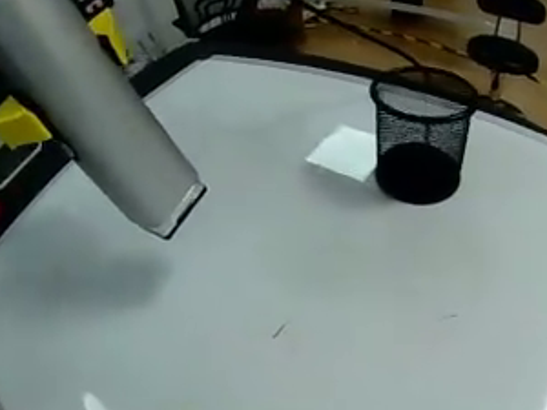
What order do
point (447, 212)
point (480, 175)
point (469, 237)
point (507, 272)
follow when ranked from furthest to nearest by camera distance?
point (480, 175)
point (447, 212)
point (469, 237)
point (507, 272)

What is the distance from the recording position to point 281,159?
40.6 centimetres

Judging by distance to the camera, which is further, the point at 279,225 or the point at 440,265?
the point at 279,225

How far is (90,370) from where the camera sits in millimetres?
284

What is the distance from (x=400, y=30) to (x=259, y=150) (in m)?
2.54

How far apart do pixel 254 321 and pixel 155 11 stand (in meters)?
2.05

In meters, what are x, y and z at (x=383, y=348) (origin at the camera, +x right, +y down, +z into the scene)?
(0.076, 0.099, 0.245)

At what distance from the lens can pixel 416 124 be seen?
27.0 centimetres

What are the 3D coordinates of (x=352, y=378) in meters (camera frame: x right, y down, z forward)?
(0.052, 0.116, 0.237)

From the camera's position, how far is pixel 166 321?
30.1cm

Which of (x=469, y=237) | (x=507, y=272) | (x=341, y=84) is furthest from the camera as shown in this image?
(x=341, y=84)

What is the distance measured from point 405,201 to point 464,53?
7.557 ft

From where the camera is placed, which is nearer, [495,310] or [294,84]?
[495,310]

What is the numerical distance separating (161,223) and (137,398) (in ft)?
0.47

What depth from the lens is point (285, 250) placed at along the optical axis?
1.060 feet

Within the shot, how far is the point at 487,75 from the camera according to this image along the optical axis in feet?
6.24

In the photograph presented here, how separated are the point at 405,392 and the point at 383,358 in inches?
1.17

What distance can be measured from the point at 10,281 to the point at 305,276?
36.6cm

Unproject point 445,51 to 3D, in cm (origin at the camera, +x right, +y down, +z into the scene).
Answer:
(104.2, -103.5, 216.0)

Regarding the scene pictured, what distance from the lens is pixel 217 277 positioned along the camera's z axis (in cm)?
32.0

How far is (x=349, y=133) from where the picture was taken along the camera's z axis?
1.358 feet

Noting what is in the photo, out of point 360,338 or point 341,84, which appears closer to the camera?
point 360,338

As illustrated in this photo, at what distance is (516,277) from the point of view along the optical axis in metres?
0.26
